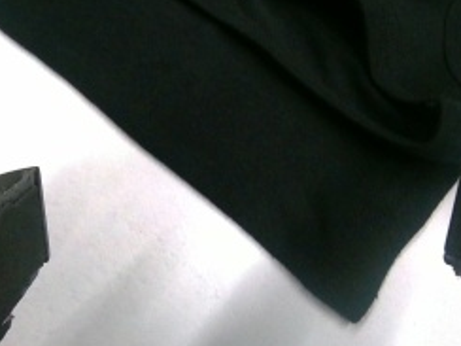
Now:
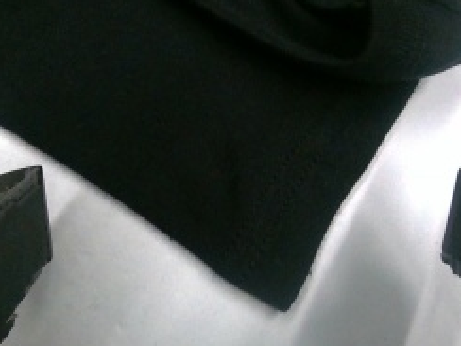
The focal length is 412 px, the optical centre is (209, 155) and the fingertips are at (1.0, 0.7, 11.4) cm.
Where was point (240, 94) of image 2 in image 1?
[330, 156]
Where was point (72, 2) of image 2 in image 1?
[207, 70]
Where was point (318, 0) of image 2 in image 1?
[394, 92]
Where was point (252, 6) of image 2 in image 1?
[341, 89]
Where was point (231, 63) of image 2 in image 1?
[324, 131]
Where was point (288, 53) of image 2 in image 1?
[370, 130]
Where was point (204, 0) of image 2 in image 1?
[307, 81]
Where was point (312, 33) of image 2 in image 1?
[388, 116]
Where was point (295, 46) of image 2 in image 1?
[376, 125]
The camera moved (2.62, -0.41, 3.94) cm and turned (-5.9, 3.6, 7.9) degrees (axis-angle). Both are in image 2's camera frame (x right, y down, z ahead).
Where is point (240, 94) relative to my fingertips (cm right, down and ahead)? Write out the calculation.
Same point in image 1: (330, 156)
Lens distortion: small
With the camera's turn undone = (330, 156) rotated by (5.9, -3.6, -7.9) degrees = (299, 99)
Disparity in x = 299 - 240 = 59 px
Pixels from centre = 299 - 209 = 90 px
Depth = (focal length × move right - pixels from centre × move ahead) / disparity = (412 × 2.62 - 90 × 3.94) / 59 = (1079.44 - 354.6) / 59 = 724.84 / 59 = 12.3 cm
Right of the camera = (x - centre x) × depth / focal length = (240 - 209) × 12.3 / 412 = 0.9 cm
Down from the camera = (y - centre y) × depth / focal length = (94 - 155) × 12.3 / 412 = -1.8 cm
Offset = (right, down, depth) - fingertips = (0.9, -1.8, 12.3) - (1.0, 0.7, 11.4) = (-0.1, -2.5, 0.9) cm
Between the fingers? no
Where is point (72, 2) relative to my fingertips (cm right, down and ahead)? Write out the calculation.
Same point in image 1: (207, 70)
Lens distortion: small
With the camera's turn undone = (207, 70) rotated by (5.9, -3.6, -7.9) degrees = (166, 27)
Disparity in x = 166 - 72 = 94 px
Pixels from centre = 166 - 209 = -43 px
Depth = (focal length × move right - pixels from centre × move ahead) / disparity = (412 × 2.62 - (-43) × 3.94) / 94 = (1079.44 - (-169.42)) / 94 = 1248.86 / 94 = 13.3 cm
Right of the camera = (x - centre x) × depth / focal length = (72 - 209) × 13.3 / 412 = -4.4 cm
Down from the camera = (y - centre y) × depth / focal length = (2 - 155) × 13.3 / 412 = -4.9 cm
Offset = (right, down, depth) - fingertips = (-4.4, -4.9, 13.3) - (1.0, 0.7, 11.4) = (-5.4, -5.6, 1.9) cm
Between the fingers? no
